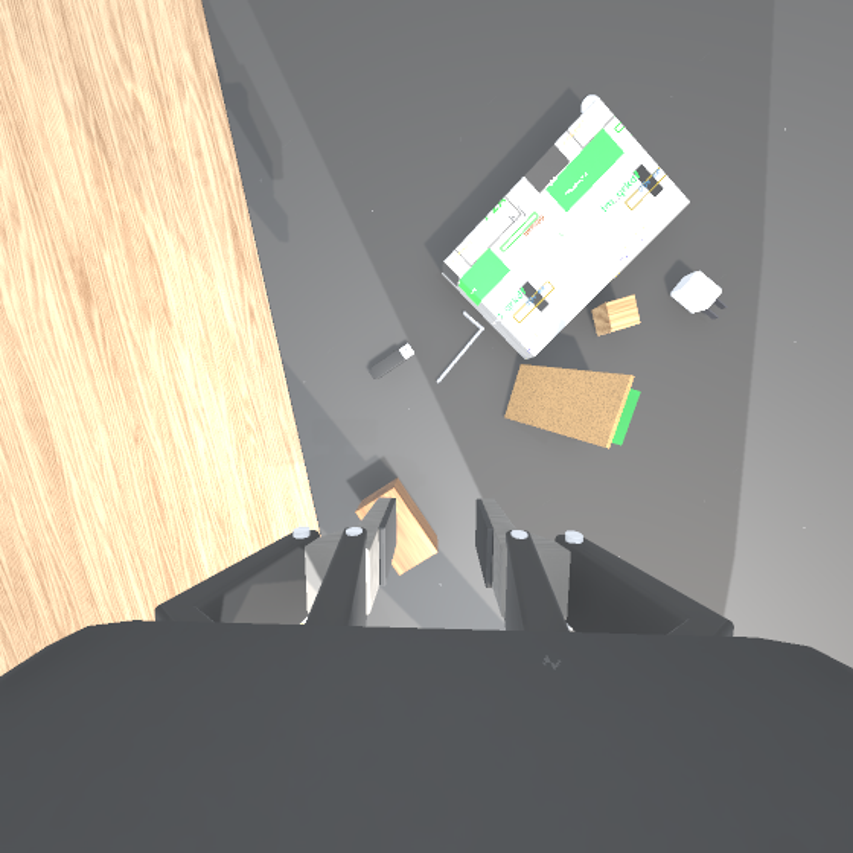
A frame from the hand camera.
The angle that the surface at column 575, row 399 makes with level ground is 56 degrees.
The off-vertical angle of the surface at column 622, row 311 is 90 degrees.
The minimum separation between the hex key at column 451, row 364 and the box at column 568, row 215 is 0.8 cm.
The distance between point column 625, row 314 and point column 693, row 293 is 7.4 cm.
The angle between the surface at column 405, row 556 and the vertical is 90 degrees.
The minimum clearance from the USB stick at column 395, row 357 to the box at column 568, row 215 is 7.7 cm.
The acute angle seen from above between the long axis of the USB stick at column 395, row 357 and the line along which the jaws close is 34 degrees.
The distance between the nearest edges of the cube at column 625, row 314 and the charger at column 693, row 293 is 5.3 cm.
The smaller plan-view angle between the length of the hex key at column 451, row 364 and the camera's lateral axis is 50 degrees.
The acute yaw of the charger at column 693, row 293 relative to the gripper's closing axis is 37 degrees.
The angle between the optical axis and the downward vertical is 6 degrees.
